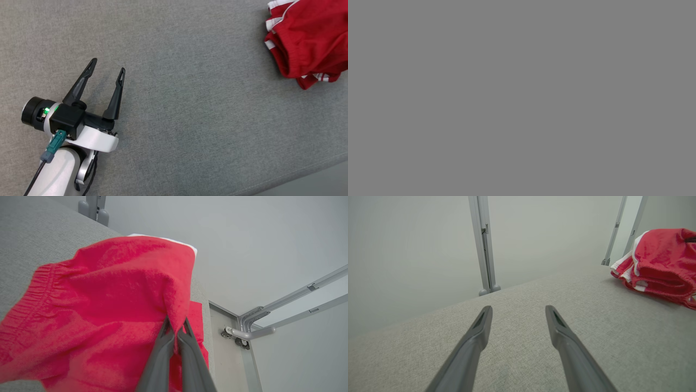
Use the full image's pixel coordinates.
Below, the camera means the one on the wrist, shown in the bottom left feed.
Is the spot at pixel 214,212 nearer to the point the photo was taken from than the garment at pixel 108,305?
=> No
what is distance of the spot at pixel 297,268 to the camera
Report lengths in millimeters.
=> 548mm
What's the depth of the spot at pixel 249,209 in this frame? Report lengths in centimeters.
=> 42.8cm
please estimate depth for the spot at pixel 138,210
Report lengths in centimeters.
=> 48.9cm
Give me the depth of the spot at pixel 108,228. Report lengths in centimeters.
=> 32.0cm
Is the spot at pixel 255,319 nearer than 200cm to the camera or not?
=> Yes
